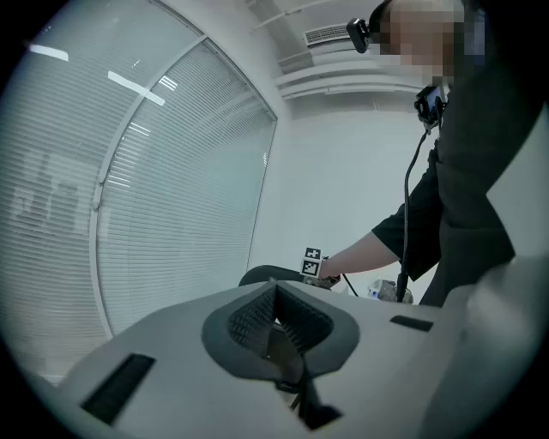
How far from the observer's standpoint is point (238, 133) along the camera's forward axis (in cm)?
90.9

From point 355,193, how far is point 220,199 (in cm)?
112.9

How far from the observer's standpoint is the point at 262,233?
1.299m

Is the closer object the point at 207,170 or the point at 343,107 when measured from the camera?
the point at 207,170

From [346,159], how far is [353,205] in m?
0.463

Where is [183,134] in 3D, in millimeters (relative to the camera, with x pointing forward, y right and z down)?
(569, -527, -482)

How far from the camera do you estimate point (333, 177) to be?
112.6 cm

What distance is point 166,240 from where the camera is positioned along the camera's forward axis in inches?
23.50

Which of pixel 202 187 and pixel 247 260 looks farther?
pixel 247 260

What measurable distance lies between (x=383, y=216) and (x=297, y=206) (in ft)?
2.592

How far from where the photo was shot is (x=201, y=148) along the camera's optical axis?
690 millimetres

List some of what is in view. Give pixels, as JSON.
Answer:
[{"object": "backrest", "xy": [263, 274]}]

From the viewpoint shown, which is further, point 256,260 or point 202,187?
point 256,260

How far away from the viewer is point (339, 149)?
1130 mm

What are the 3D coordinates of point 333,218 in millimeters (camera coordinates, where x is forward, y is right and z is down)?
(1090, 512, -1)

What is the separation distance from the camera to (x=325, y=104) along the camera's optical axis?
1.230m

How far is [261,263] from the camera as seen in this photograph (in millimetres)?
1269

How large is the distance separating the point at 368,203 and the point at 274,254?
98.9 centimetres
